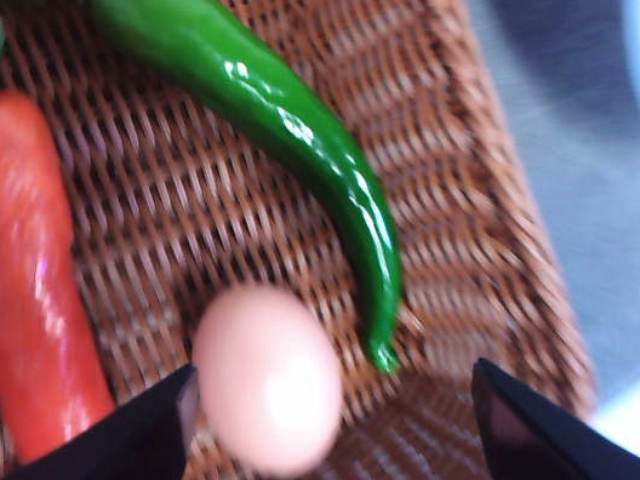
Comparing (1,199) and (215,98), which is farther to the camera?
(215,98)

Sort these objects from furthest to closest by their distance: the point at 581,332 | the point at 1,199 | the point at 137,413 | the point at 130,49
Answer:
the point at 581,332 → the point at 130,49 → the point at 1,199 → the point at 137,413

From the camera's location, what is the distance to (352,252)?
202mm

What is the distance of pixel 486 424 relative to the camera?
0.114 metres

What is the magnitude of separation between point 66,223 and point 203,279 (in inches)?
1.98

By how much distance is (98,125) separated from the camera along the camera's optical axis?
18.6cm

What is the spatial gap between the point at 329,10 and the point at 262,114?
0.174 feet

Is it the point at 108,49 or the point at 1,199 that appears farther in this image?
the point at 108,49

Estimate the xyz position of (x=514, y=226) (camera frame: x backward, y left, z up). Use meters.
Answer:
(-0.177, -0.063, 0.005)

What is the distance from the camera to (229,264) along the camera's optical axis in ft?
0.647

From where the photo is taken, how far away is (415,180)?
0.194 metres

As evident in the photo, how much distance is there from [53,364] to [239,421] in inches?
2.09

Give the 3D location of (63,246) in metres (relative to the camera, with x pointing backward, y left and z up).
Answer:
(-0.157, 0.071, -0.002)

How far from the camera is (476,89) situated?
17.4 centimetres

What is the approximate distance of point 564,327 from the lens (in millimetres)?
179

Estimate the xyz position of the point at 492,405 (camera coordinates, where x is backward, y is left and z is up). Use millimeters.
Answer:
(-109, -35, -33)

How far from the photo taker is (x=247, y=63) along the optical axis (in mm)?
169

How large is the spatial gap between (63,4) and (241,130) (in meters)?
0.067

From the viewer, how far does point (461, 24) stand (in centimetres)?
17.3

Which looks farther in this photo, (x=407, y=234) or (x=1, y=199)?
(x=407, y=234)

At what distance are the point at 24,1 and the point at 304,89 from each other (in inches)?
3.30

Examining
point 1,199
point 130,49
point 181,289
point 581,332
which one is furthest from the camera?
point 581,332

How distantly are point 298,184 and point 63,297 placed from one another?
3.45 inches
